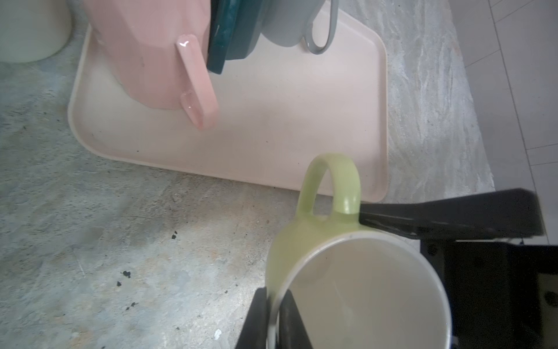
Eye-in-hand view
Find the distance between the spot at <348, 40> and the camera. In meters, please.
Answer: Approximately 0.317 m.
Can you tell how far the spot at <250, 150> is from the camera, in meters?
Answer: Approximately 0.229 m.
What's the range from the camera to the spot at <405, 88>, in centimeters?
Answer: Approximately 37.4 cm.
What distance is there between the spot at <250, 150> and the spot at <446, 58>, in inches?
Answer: Approximately 21.3 in.
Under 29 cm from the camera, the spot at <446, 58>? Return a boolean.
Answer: False
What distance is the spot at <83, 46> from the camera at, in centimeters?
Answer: Approximately 16.4 cm.
